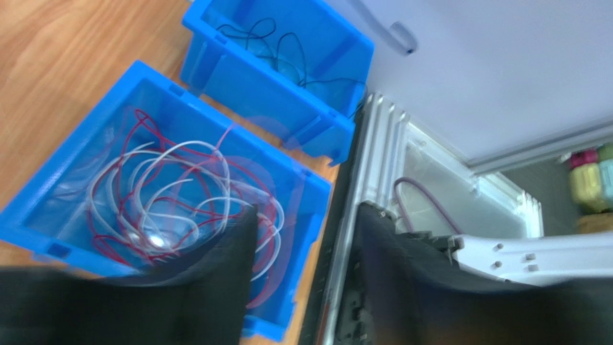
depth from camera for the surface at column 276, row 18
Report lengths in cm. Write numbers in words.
Forty-one centimetres

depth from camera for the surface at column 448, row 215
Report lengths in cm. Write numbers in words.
Fifty-nine centimetres

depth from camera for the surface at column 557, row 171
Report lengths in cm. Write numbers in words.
Two hundred eighty-two centimetres

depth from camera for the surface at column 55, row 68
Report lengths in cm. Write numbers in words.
Thirty-one centimetres

